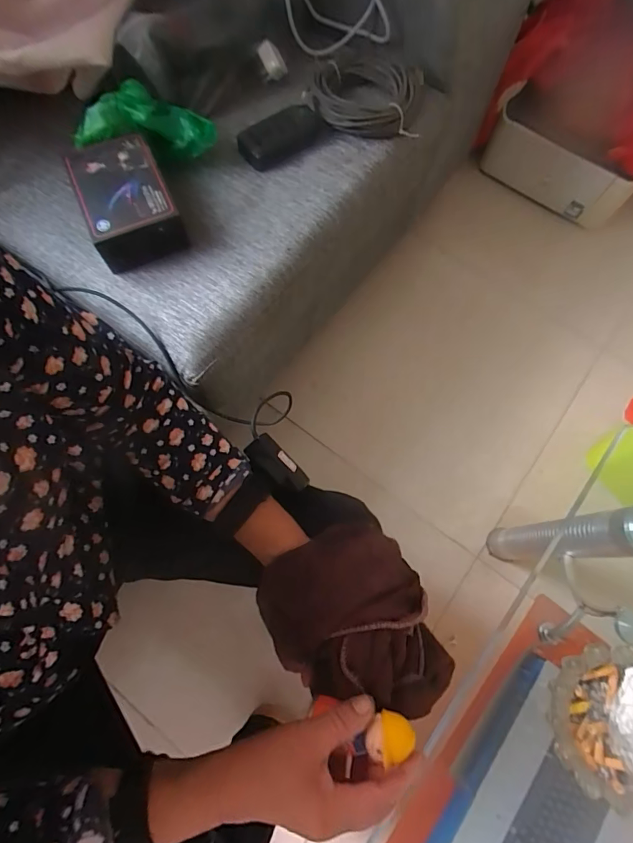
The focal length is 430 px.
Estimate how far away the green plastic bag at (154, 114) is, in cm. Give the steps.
Opposite edges: (82, 116), (217, 134)
Physical size ≈ 20.7 cm
Size in the image = √((217 - 82)² + (134 - 116)²) = 136 px
Distance = focal length × physical size / size in the image = 430 × 20.7 / 136 = 65.4 cm
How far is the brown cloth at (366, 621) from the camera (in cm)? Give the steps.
Opposite edges: (331, 528), (411, 720)
Physical size ≈ 17.6 cm
Size in the image = √((411 - 331)² + (720 - 528)²) = 208 px
Distance = focal length × physical size / size in the image = 430 × 17.6 / 208 = 36.4 cm
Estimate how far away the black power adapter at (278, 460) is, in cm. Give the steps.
Opposite edges: (251, 441), (300, 491)
Physical size ≈ 7.1 cm
Size in the image = √((300 - 251)² + (491 - 441)²) = 70 px
Distance = focal length × physical size / size in the image = 430 × 7.1 / 70 = 43.6 cm
